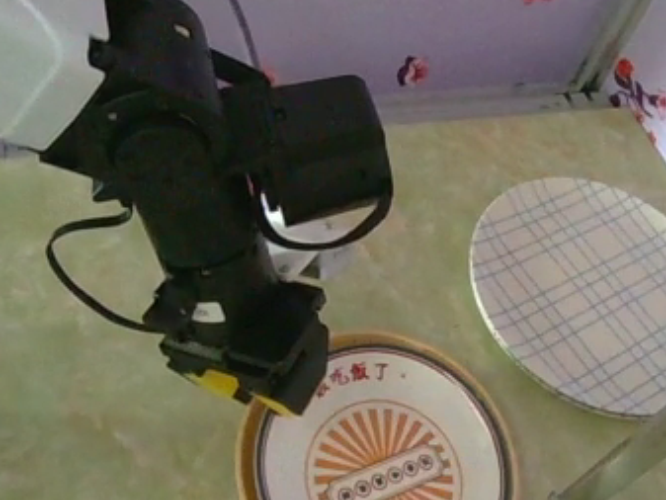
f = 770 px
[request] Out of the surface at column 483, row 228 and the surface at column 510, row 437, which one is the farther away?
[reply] The surface at column 483, row 228.
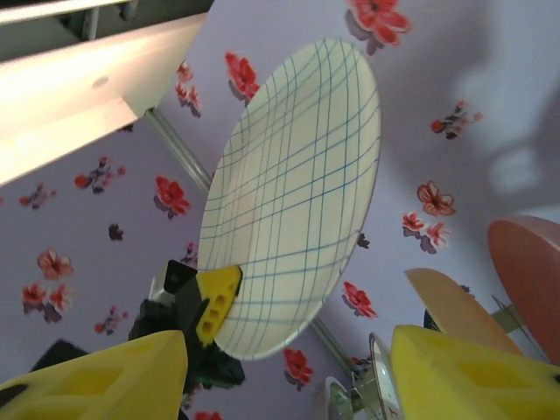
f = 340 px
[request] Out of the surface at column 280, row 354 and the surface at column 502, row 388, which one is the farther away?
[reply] The surface at column 280, row 354.
